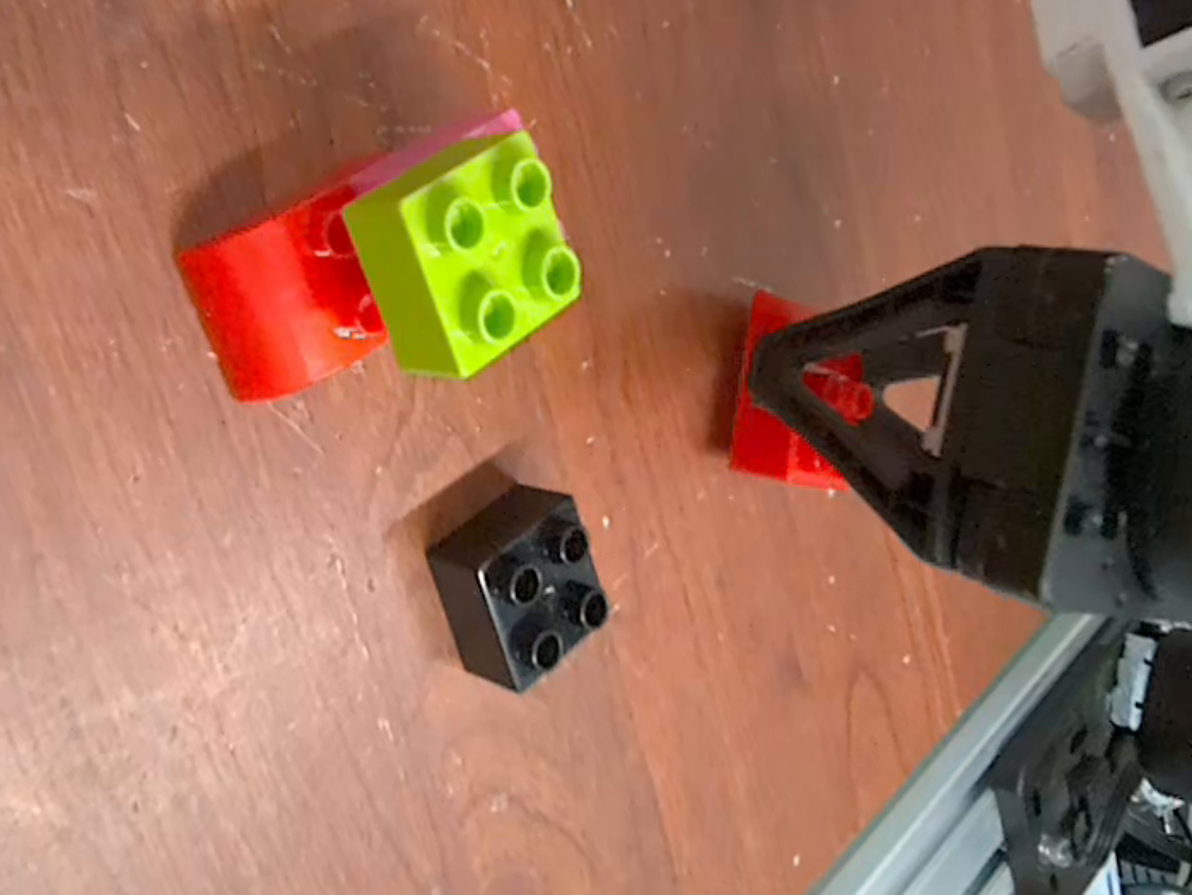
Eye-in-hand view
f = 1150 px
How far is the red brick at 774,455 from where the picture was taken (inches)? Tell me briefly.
The red brick at 774,455 sits 12.8 in from the camera.
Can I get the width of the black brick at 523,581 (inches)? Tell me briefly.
In reality, the black brick at 523,581 is 1.4 in wide.
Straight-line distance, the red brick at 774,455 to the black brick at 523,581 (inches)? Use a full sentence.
As the crow flies, the red brick at 774,455 to the black brick at 523,581 is 4.0 in.
